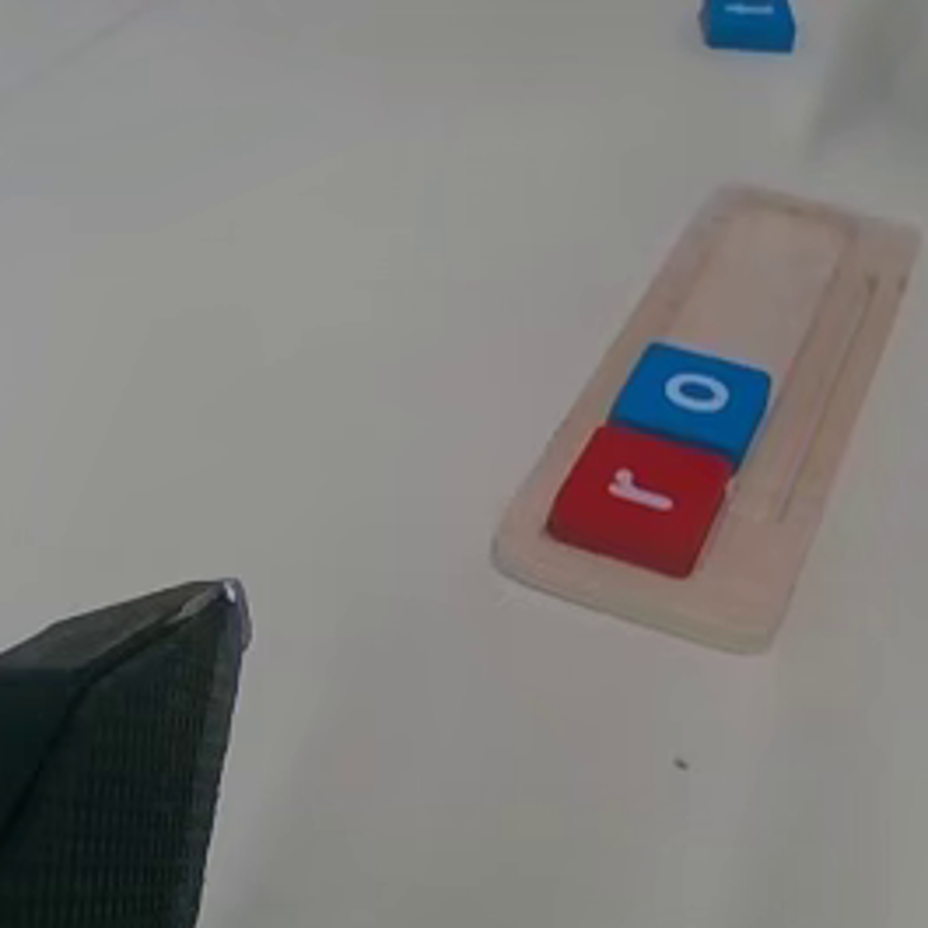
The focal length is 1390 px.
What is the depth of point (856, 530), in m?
0.282
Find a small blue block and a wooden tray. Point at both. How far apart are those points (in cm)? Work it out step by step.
Small blue block: at (733, 19), depth ≈ 44.8 cm
Wooden tray: at (782, 281), depth ≈ 34.4 cm
Difference in the image plane ≈ 10.1 cm
Depth difference = 44.8 - 34.4 = 10.4 cm
Total distance = √(difference in the image plane² + depth difference²) = √(10.1² + 10.4²) = 14.5 cm
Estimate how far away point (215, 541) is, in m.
0.262
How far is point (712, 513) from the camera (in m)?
0.277
